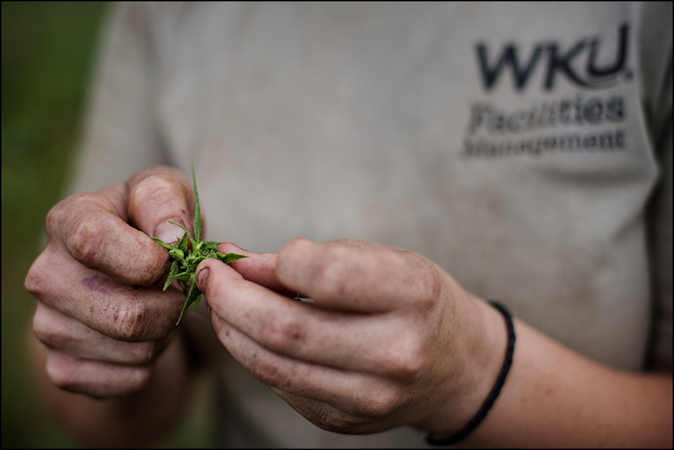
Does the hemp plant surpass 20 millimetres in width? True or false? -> True.
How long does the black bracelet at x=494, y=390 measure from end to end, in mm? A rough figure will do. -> 62 millimetres.
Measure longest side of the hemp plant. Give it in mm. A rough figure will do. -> 64 millimetres.
